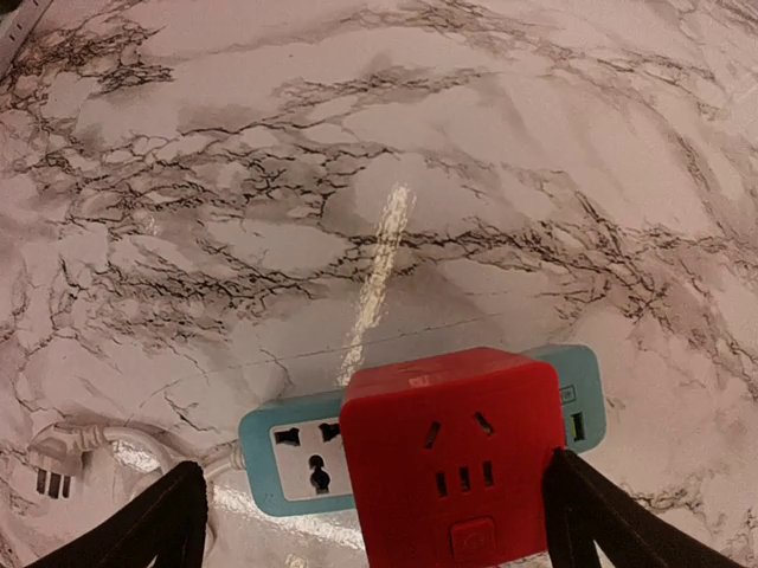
To widen the gripper's gap from the red cube plug, is a move to the left or to the right needed? Answer: Left.
What's the sideways direction that gets the gripper clear of the teal power strip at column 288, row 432? Answer: Right.
compared to the teal power strip, is the red cube plug farther from or closer to the camera? Answer: Closer.
